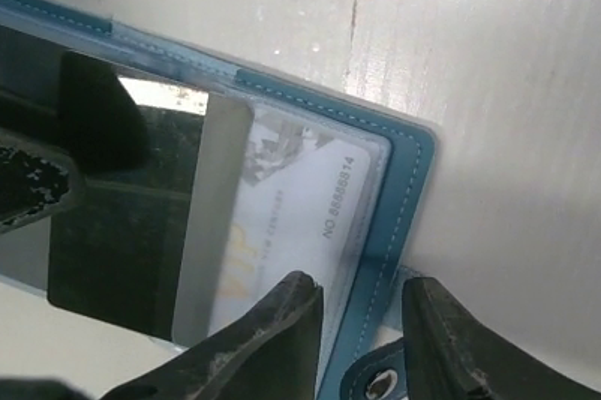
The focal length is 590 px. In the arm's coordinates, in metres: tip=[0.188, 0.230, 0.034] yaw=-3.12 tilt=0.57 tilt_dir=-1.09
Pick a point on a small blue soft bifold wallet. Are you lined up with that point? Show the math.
Small blue soft bifold wallet: at (276, 176)
Going straight down, the gripper lands at: (383, 252)
Error right in the image ≈ -0.030 m
Error up in the image ≈ 0.022 m
Image right, in the arm's axes = (cos(yaw), sin(yaw)) = (cos(-3.12), sin(-3.12)) = (-1.000, -0.022)
Image up, in the arm's axes = (-sin(yaw), cos(yaw)) = (0.022, -1.000)
Move = error right × image right + error up × image up = -0.030 × (-1.000, -0.022) + 0.022 × (0.022, -1.000) = (0.030, -0.021) m
Target = tip + move = (0.188, 0.230) + (0.030, -0.021) = (0.218, 0.209) m
Distance to move = √(0.030² + (-0.021)²) = 0.037 m
Lined up (within 0.02 m)? 0.037 ≥ 0.02, so no
